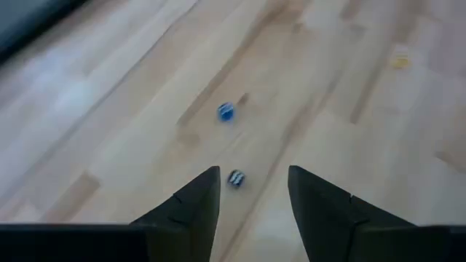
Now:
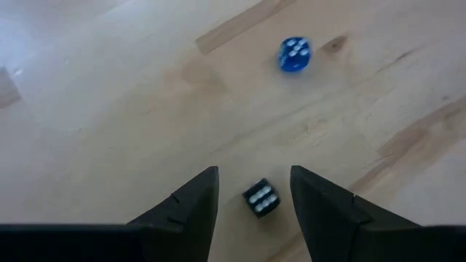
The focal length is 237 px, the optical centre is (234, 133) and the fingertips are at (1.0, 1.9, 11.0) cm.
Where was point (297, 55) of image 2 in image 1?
[226, 112]
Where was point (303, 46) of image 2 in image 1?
[228, 107]
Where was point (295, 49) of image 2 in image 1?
[225, 109]
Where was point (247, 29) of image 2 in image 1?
[200, 107]
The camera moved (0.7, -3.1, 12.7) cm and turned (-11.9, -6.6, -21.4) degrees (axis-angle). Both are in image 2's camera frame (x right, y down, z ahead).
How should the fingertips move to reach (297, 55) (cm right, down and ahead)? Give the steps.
In image 1: (226, 112)
Lens distortion: small
Corrected for the turn = (226, 112) rotated by (11.9, 6.6, 21.4) degrees = (271, 65)
Shift in x = 271 - 297 = -26 px
Pixels from centre = 271 - 234 = 37 px
Depth = (focal length * move right - pixels from centre * move ahead) / shift = (237 * 0.7 - 37 * 12.7) / (-26) = (165.9 - 469.9) / (-26) = -304 / (-26) = 11.7 cm
Right of the camera = (x - centre x) * depth / focal length = (297 - 234) * 11.7 / 237 = 3.1 cm
Down from the camera = (y - centre y) * depth / focal length = (55 - 133) * 11.7 / 237 = -3.9 cm
From the fingertips = (right, down, depth) - fingertips = (3.1, -3.9, 11.7) - (1.0, 1.9, 11.0) = (2.1, -5.8, 0.7) cm
Would closing now pinch that exact spot? no
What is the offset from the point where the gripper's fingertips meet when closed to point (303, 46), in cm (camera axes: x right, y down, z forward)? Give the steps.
In image 1: (228, 107)
Lens distortion: small
Corrected for the turn = (228, 107) rotated by (11.9, 6.6, 21.4) degrees = (275, 61)
Shift in x = 275 - 303 = -28 px
Pixels from centre = 275 - 234 = 41 px
Depth = (focal length * move right - pixels from centre * move ahead) / shift = (237 * 0.7 - 41 * 12.7) / (-28) = (165.9 - 520.7) / (-28) = -354.8 / (-28) = 12.7 cm
Right of the camera = (x - centre x) * depth / focal length = (303 - 234) * 12.7 / 237 = 3.7 cm
Down from the camera = (y - centre y) * depth / focal length = (46 - 133) * 12.7 / 237 = -4.7 cm
From the fingertips = (right, down, depth) - fingertips = (3.7, -4.7, 12.7) - (1.0, 1.9, 11.0) = (2.7, -6.6, 1.7) cm
Would closing now pinch that exact spot? no
